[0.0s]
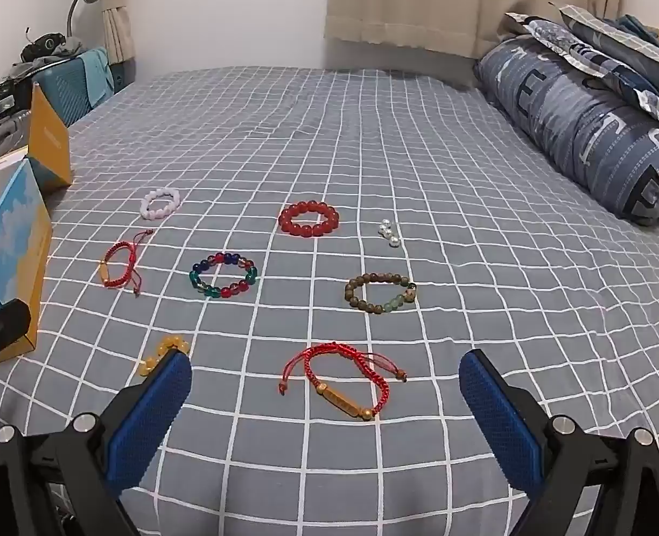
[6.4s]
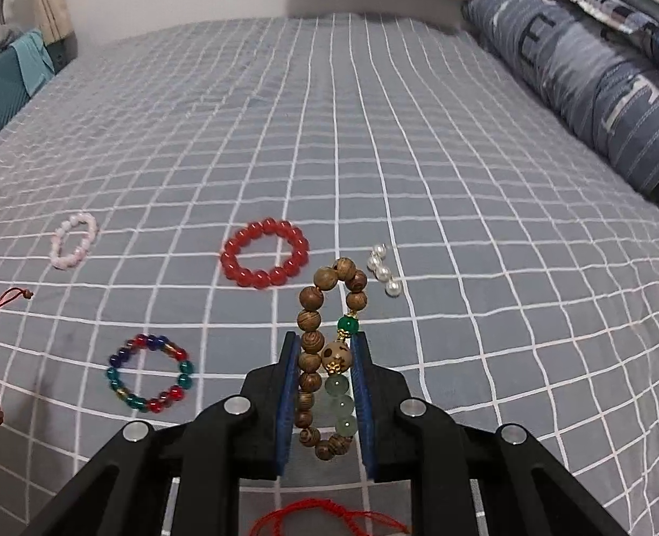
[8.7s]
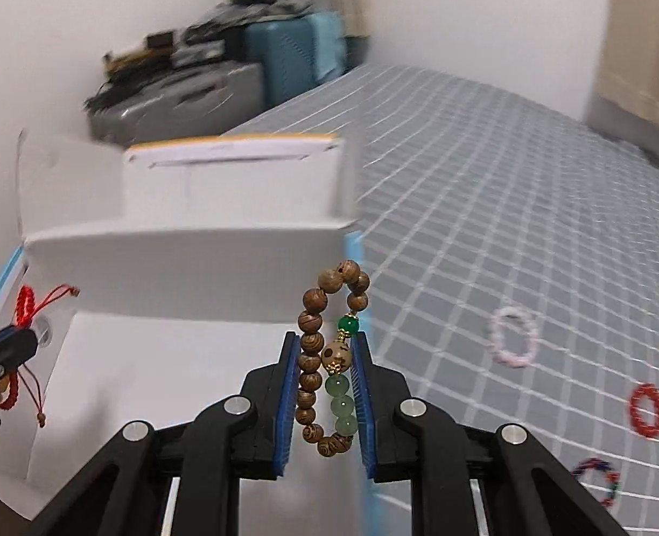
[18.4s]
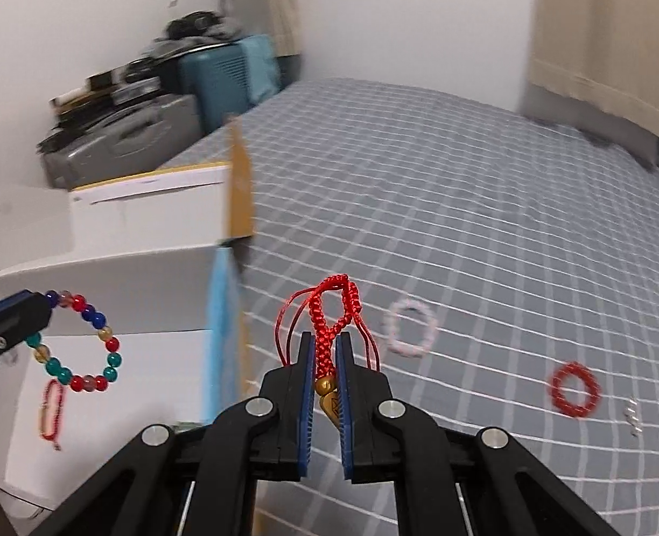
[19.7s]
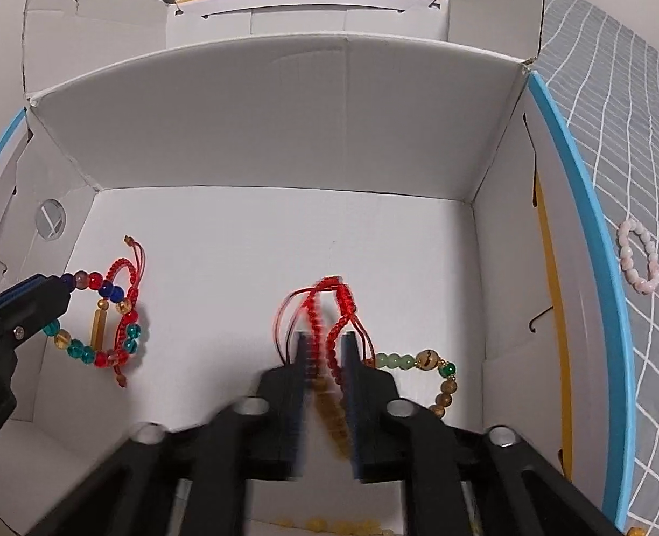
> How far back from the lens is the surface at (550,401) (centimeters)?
approx. 10.0 cm
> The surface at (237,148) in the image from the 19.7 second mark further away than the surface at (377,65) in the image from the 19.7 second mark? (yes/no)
yes
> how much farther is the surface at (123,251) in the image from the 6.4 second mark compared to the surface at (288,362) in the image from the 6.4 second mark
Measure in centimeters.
approx. 17.6 cm
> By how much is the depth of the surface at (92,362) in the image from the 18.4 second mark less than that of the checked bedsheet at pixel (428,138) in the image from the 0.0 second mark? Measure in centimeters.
42.0 cm
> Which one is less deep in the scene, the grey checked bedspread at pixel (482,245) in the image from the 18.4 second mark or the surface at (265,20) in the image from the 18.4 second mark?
the grey checked bedspread at pixel (482,245) in the image from the 18.4 second mark
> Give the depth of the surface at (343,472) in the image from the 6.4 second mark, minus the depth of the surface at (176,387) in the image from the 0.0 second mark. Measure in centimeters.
7.3 cm
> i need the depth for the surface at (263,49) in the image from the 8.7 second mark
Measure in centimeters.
approx. 77.4 cm
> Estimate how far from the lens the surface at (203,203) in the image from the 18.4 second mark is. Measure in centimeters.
approx. 49.2 cm
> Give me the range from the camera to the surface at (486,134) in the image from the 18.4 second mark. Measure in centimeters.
approx. 81.8 cm
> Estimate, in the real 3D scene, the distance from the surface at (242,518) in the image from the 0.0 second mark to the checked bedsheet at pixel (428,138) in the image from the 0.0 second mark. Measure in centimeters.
approx. 79.8 cm
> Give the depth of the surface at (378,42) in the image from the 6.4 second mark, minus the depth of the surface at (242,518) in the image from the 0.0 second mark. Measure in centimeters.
57.5 cm
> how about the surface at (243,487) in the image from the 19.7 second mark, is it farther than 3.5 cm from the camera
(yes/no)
yes
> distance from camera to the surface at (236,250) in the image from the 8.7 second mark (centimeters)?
approx. 25.5 cm
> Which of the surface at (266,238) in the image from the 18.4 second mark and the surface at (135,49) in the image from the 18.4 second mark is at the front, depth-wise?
the surface at (266,238) in the image from the 18.4 second mark
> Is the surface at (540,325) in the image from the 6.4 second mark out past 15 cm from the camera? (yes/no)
yes
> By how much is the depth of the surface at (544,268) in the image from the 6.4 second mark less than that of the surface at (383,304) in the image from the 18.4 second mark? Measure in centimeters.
12.7 cm
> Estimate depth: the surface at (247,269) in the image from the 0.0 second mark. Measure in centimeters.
approx. 33.1 cm
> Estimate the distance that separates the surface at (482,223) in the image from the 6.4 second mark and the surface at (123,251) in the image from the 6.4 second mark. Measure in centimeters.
approx. 35.5 cm
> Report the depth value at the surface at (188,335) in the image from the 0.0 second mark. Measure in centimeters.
approx. 26.8 cm
